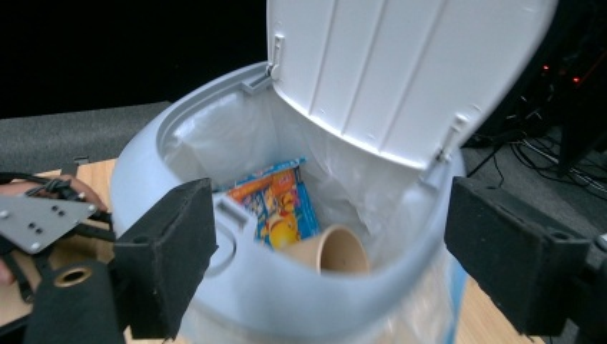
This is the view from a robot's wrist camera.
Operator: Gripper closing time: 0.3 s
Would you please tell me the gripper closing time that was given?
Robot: The gripper closing time given is 0.3 s.
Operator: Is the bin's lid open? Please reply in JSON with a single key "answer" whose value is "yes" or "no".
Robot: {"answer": "yes"}
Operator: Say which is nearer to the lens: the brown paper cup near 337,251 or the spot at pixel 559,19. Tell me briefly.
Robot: The brown paper cup near 337,251, by the look of it.
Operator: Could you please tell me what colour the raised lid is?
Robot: White
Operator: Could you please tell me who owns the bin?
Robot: Can't tell from the photo
